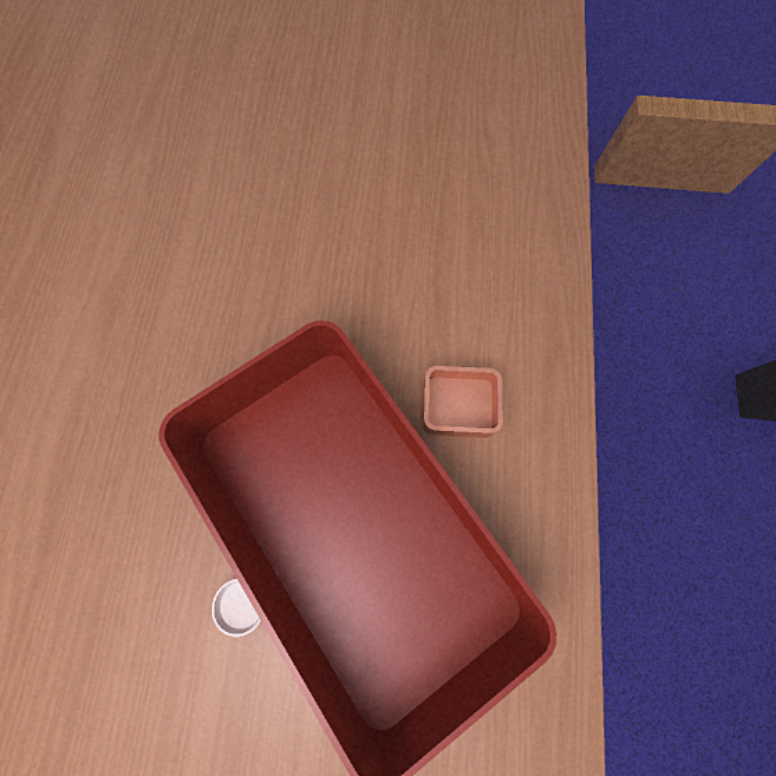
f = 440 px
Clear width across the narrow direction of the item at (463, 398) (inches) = 2.4
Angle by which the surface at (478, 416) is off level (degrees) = 0
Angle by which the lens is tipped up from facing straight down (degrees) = 15
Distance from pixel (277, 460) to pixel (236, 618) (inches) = 6.3
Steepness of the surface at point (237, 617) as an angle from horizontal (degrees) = 0
